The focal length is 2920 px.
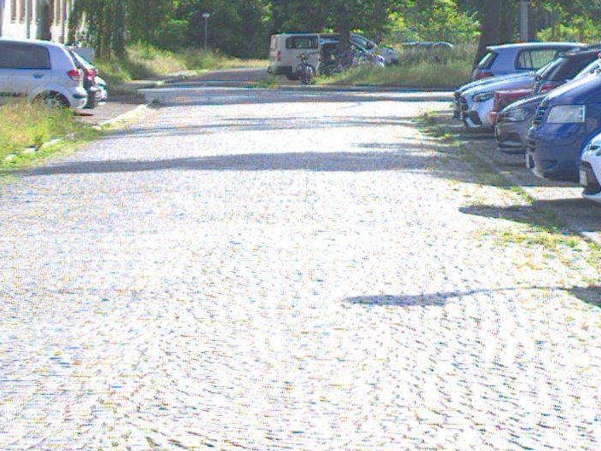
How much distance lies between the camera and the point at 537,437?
434 inches

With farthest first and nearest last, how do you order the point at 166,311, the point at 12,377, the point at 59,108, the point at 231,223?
the point at 59,108, the point at 231,223, the point at 166,311, the point at 12,377

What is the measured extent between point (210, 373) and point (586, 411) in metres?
1.91

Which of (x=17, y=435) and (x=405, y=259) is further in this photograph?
(x=405, y=259)

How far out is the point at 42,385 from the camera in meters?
12.6

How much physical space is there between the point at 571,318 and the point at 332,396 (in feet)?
13.1

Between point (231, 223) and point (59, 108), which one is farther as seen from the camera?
point (59, 108)

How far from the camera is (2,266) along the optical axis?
18.9 m

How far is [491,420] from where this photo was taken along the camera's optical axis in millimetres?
11426

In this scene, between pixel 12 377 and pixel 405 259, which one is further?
pixel 405 259

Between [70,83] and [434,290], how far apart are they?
34.0 metres

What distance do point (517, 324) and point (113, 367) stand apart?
9.82 feet

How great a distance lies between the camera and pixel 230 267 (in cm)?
1852

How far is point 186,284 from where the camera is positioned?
1749 cm

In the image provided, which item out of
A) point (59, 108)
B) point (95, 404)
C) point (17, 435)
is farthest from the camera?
point (59, 108)

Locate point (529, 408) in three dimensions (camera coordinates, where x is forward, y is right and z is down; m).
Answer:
(11.99, 0.94, 0.75)

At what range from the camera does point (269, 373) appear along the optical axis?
12956 mm

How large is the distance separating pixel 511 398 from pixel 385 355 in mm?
1522

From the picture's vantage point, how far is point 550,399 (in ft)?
40.1

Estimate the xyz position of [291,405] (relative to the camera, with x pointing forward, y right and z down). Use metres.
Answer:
(11.79, -0.03, 0.72)

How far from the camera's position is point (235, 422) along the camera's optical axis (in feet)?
37.0

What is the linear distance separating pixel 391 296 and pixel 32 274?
2548mm

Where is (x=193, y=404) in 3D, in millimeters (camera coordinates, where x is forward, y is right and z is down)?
(11797, -429, 714)
